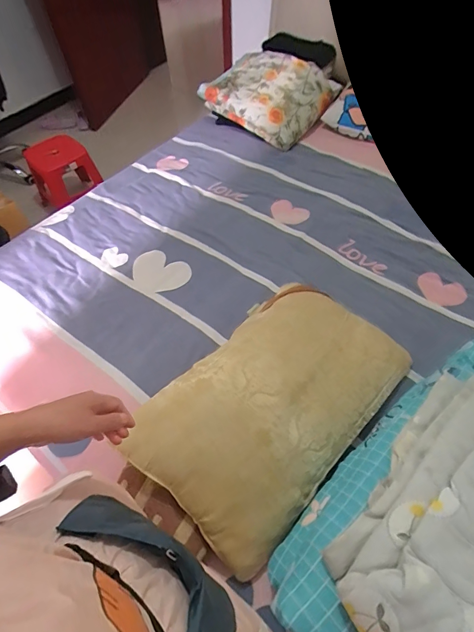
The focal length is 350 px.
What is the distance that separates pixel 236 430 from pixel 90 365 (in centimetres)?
53.1

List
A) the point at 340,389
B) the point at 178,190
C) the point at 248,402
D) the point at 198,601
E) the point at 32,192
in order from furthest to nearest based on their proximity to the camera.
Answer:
the point at 32,192, the point at 178,190, the point at 340,389, the point at 248,402, the point at 198,601

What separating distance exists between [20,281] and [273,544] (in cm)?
104.3

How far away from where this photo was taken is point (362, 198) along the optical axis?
4.350ft

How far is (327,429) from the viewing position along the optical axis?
75.5cm

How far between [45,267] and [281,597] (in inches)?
45.03

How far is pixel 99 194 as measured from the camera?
4.696 feet

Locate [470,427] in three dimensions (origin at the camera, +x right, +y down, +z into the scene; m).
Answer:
(0.390, 0.185, 0.590)

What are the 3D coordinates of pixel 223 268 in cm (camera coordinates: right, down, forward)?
(-4.6, -15.6, 115.5)

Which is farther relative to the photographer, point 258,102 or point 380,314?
point 258,102

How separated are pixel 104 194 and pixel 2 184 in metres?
1.11

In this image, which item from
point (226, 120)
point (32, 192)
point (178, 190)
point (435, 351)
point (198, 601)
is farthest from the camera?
point (32, 192)

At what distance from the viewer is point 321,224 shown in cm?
124.2

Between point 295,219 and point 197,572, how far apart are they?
1.13m

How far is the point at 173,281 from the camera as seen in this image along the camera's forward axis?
1.11m

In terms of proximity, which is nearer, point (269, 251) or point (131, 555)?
point (131, 555)

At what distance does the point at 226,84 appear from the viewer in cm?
148.2

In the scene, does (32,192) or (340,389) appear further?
(32,192)

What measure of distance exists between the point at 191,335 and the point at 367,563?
2.093 ft

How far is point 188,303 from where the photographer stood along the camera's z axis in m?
1.12

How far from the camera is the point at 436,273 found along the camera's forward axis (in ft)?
3.57

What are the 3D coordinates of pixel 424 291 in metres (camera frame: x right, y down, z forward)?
(0.578, -0.075, 1.093)

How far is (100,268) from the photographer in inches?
46.71
